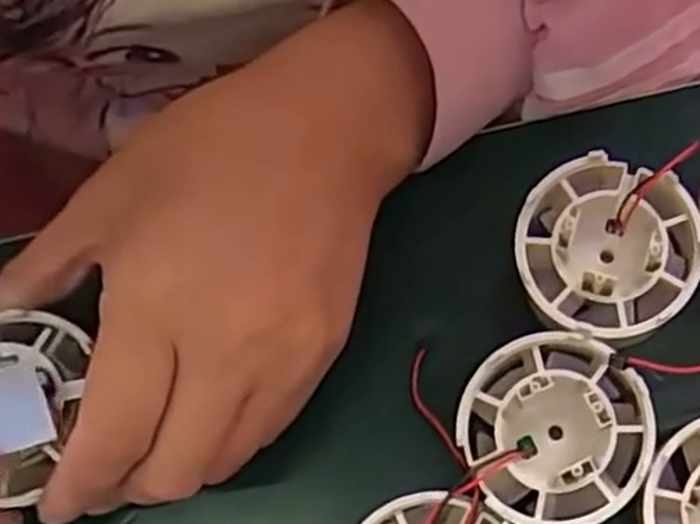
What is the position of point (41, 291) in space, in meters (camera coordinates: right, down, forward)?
(-0.080, 0.009, 0.264)

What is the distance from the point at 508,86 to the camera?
0.910 ft

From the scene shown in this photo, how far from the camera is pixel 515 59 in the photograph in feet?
0.89

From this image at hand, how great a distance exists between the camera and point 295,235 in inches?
9.57

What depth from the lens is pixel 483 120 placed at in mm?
284

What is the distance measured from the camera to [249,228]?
23.5 centimetres

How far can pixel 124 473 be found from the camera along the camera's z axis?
0.24 meters

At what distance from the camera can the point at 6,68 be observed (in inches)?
12.23

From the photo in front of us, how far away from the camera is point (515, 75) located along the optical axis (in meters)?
0.28

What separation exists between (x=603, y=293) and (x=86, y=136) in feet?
0.67

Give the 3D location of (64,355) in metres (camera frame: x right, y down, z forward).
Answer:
(-0.075, 0.026, 0.264)

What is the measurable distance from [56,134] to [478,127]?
0.503ft

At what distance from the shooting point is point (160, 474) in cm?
23.7

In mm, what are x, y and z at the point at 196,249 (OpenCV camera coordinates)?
(-35, -3, 228)
